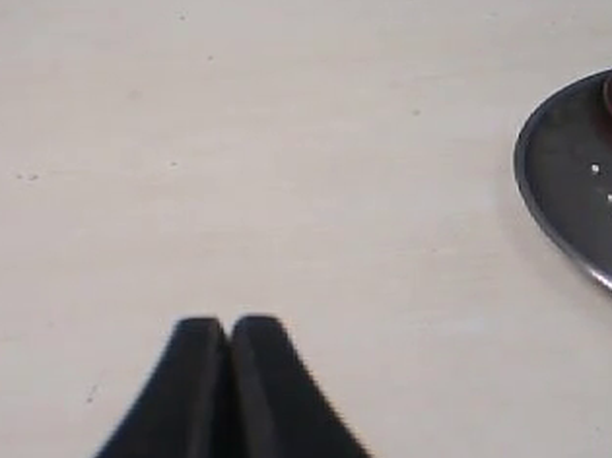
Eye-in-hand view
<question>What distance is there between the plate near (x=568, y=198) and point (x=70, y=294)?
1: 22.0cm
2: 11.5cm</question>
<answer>1</answer>
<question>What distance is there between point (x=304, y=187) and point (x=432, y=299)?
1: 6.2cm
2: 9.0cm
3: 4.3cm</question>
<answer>2</answer>
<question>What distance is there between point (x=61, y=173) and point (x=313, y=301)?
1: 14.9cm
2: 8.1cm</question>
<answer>1</answer>
